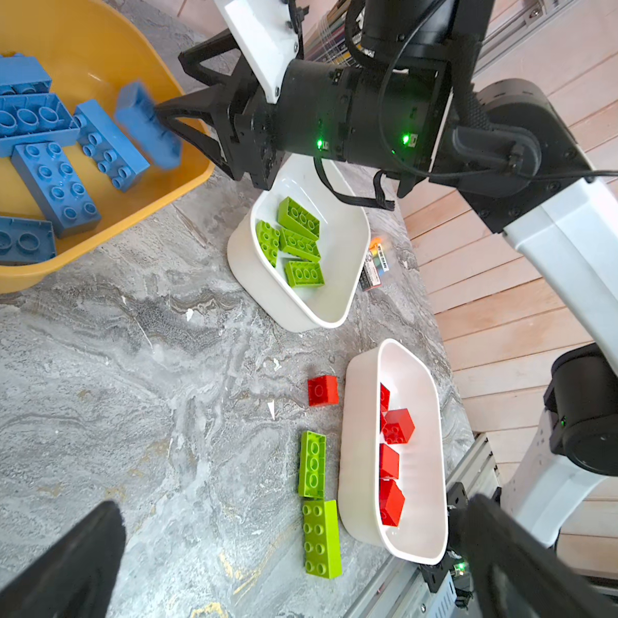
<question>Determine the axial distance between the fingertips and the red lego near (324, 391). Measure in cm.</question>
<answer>about 27.5 cm</answer>
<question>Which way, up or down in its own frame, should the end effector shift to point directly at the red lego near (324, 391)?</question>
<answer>down</answer>
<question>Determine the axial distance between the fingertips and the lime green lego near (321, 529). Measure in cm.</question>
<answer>about 16.3 cm</answer>
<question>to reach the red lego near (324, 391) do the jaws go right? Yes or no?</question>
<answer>yes</answer>
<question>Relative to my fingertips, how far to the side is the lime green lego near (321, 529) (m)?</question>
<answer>0.033 m right</answer>
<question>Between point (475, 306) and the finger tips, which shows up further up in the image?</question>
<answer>point (475, 306)</answer>
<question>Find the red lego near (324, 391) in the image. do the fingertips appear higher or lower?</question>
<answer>lower</answer>
